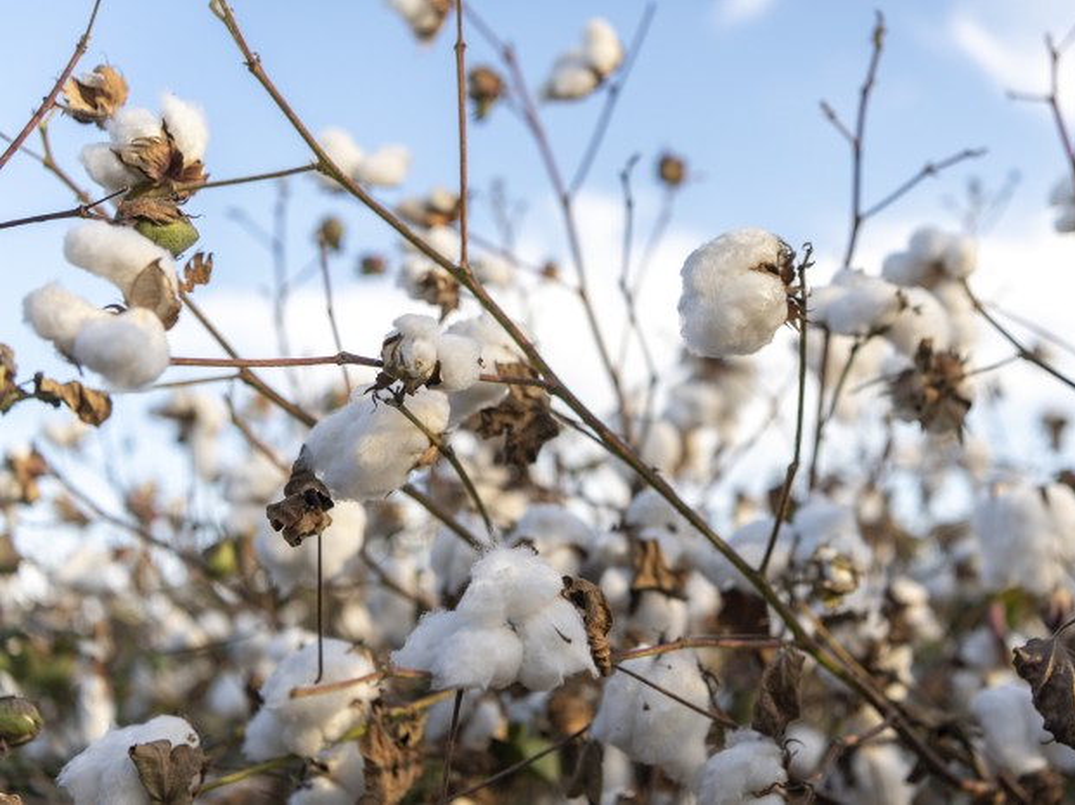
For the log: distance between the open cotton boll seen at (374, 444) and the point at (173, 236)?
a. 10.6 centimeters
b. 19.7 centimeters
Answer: a
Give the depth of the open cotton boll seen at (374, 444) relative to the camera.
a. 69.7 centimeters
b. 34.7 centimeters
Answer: a
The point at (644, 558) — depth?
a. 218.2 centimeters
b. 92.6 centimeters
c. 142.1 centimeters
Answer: b
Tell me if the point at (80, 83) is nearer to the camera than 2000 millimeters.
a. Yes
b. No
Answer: a
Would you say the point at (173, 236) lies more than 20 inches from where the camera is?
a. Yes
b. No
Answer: a
